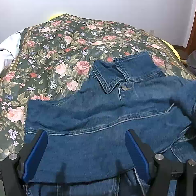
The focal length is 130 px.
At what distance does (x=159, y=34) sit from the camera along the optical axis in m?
1.643

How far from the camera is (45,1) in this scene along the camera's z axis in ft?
3.209

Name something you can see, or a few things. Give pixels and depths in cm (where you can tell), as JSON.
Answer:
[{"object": "blue denim jacket", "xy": [106, 114], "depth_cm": 27.2}, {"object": "floral bedspread", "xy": [65, 49]}]

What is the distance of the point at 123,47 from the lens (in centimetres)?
40.8

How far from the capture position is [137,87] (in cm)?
31.5

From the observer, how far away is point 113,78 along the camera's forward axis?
12.67 inches

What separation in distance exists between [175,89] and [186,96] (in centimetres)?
4.8

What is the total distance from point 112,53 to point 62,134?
294 millimetres

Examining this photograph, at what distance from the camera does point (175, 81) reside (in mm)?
301

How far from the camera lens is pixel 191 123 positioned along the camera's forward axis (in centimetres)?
21.0

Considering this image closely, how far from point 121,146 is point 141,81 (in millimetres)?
188

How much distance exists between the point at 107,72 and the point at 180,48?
7.771ft

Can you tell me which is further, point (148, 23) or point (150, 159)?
point (148, 23)

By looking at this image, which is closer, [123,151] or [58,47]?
[123,151]

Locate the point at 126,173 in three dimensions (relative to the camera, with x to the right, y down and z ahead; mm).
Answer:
(49, 122, 172)

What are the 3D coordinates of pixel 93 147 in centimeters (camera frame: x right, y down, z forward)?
(-0.7, 9.6, 23.1)

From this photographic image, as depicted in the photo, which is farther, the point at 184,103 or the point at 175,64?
the point at 175,64

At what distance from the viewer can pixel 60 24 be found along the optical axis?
585 mm
